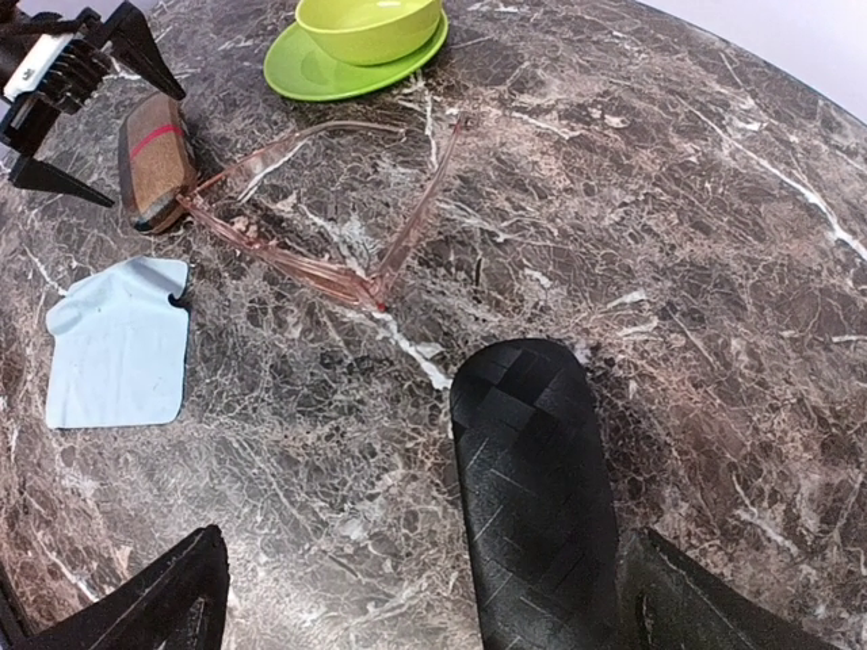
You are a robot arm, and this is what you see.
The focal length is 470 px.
In gripper coordinates, the offset from the fingertips to the brown case at <155, 156> is 19.0 cm left, 7.6 cm up and 24.0 cm forward.
In camera coordinates, the pale blue cleaning cloth at <118, 332> has a depth of 27.2 cm.
To be in line with the pale blue cleaning cloth at <118, 332>, the fingertips should slide 20.8 cm left.
